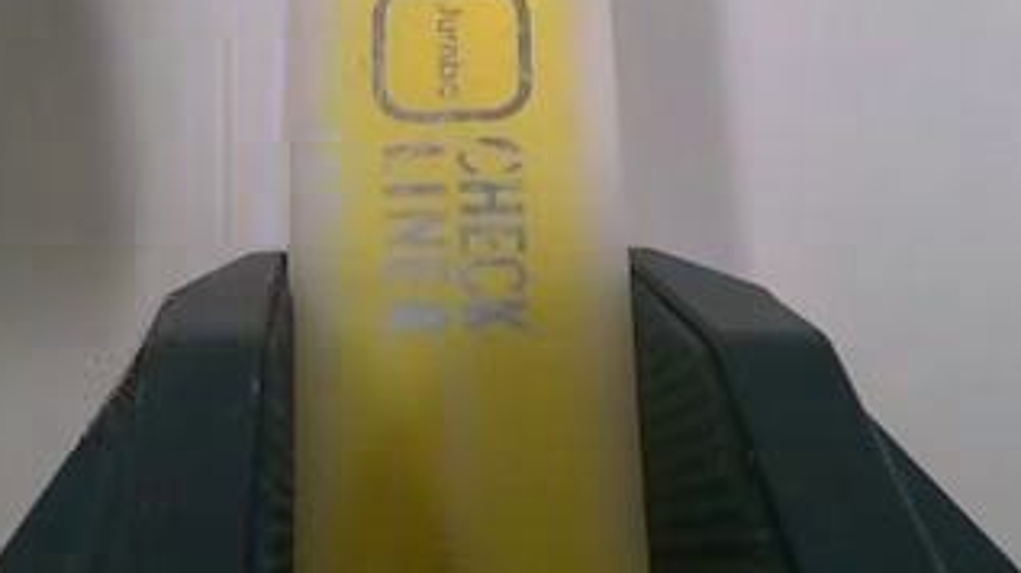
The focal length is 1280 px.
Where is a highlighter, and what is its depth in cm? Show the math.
Location: (446, 230)
Endpoints: (292, 248), (623, 247)
Apparent span = sqrt((623 - 292)**2 + (248 - 247)**2) = 331 px
True span ~ 2.3 cm
Distance = focal length * true span / apparent span = 1280 * 2.3 / 331 = 8.9 cm
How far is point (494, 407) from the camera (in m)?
0.083
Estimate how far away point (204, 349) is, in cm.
7.6
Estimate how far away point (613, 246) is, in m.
0.086
